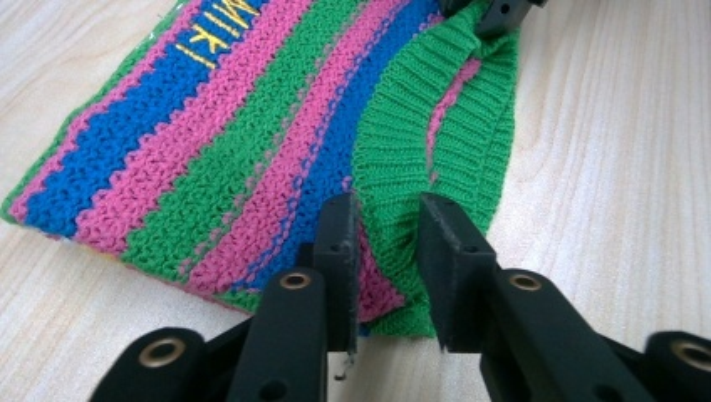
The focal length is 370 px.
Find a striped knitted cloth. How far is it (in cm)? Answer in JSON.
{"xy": [282, 104], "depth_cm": 10.8}
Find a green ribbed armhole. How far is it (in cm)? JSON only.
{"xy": [391, 180], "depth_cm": 10.4}
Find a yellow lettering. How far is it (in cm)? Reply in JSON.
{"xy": [203, 36], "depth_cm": 11.1}
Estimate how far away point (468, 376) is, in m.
0.107
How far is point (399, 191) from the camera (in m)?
0.103
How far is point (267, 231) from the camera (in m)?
0.094
